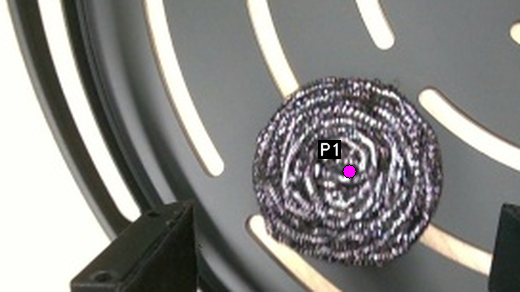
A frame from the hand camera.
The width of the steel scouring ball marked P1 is 6 centimeters.
